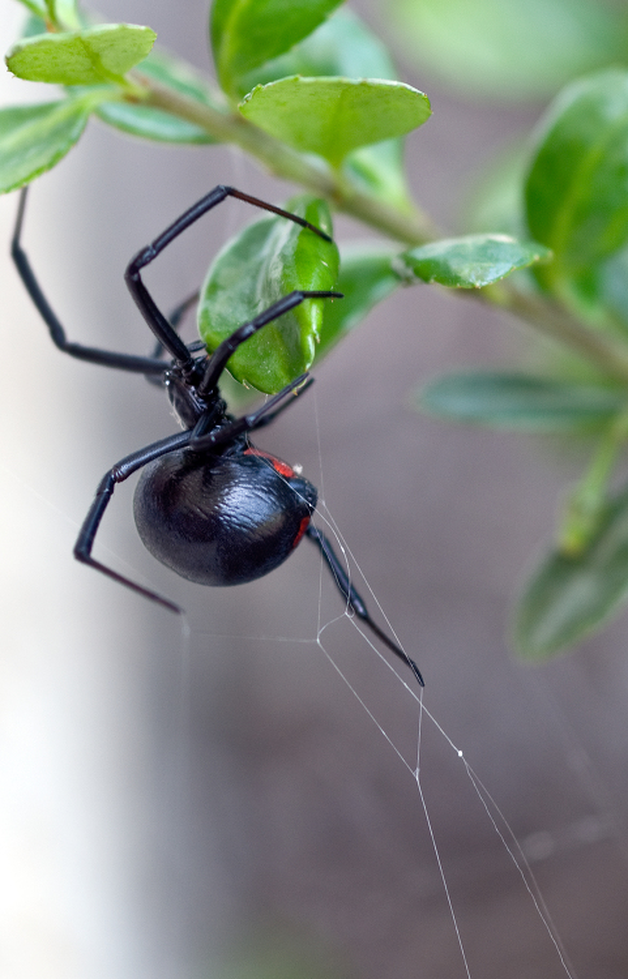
The green leaf near (520,402) is how far from the camera?
(A) 13.5 cm (B) 8.8 cm
(B) 8.8 cm

Compute the depth of pixel (255,26) in camera coordinates.
(A) 6.2 cm (B) 3.5 cm
(A) 6.2 cm

What distance separates the black widow spider near (212,456) from the green leaf near (520,402)?
(A) 3.0 cm (B) 4.8 cm (C) 12.2 cm (D) 7.7 cm
(A) 3.0 cm

Measure how far pixel (579,537) and pixel (465,394) are from each other.
1.3 cm.

Depth of pixel (465,394) from the viewer?
(A) 4.4 cm (B) 8.7 cm (C) 34.1 cm (D) 17.2 cm
(B) 8.7 cm

From where this photo was taken, how far away is pixel (560,166)?
(A) 15.8 cm (B) 34.7 cm (C) 3.3 cm (D) 7.2 cm
(D) 7.2 cm

